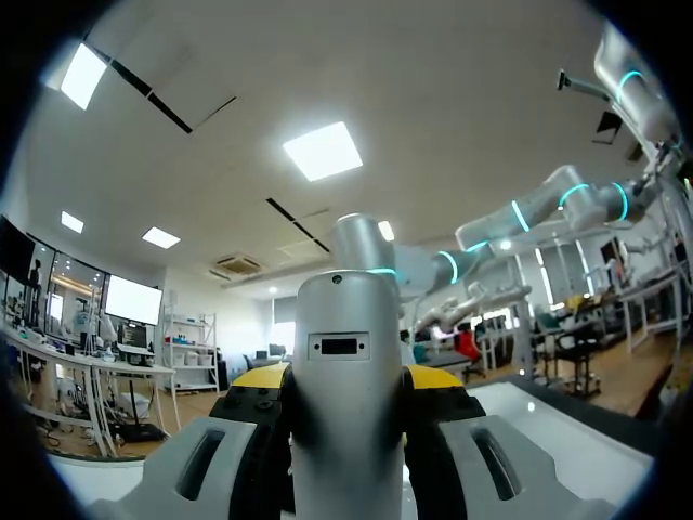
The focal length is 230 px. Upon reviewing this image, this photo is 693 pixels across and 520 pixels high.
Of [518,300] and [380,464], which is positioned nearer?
[380,464]

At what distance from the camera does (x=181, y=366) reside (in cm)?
307.6

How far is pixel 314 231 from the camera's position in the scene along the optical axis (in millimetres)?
3345

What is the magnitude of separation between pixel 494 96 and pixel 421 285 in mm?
2107

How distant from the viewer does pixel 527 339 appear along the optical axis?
1.621m

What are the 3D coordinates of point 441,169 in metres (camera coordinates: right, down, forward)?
(1.009, -1.115, 2.288)

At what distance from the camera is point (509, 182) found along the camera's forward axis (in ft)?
7.921

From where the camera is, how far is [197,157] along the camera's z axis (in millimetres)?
1677

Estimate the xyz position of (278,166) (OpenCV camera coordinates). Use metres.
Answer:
(-0.735, -1.023, 2.064)

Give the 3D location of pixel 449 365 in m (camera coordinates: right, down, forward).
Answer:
(0.665, 0.663, 1.360)

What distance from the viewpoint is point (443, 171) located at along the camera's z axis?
7.633ft

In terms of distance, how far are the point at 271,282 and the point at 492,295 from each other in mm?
4376

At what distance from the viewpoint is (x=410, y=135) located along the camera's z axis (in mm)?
1854

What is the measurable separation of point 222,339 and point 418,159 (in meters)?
5.245

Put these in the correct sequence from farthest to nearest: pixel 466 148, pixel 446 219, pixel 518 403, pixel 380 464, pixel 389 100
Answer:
pixel 446 219 → pixel 466 148 → pixel 389 100 → pixel 518 403 → pixel 380 464

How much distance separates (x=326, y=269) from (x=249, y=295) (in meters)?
2.542

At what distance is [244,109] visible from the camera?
136.6 cm

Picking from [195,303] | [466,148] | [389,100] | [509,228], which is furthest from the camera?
[195,303]

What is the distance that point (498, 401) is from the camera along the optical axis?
1.299 ft

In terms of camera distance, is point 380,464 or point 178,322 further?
point 178,322

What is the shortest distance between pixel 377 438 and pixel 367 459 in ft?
0.034

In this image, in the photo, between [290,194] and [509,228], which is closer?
[509,228]

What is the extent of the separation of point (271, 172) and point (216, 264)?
281.4 centimetres
